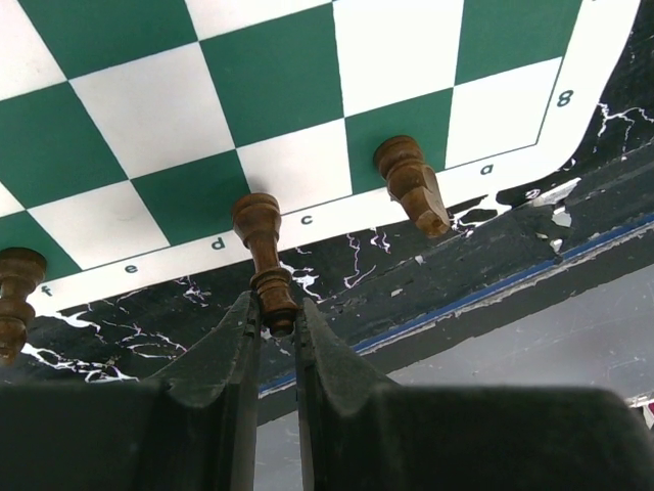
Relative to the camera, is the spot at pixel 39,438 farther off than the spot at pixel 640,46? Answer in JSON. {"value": false}
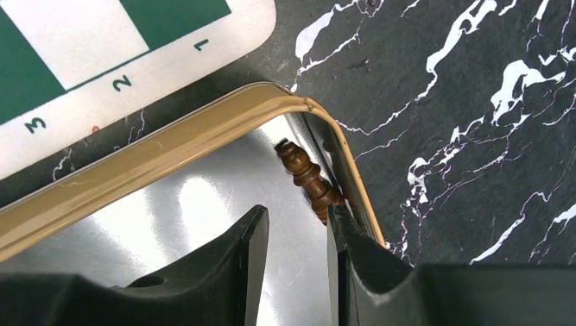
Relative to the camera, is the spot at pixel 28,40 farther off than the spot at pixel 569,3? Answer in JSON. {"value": false}
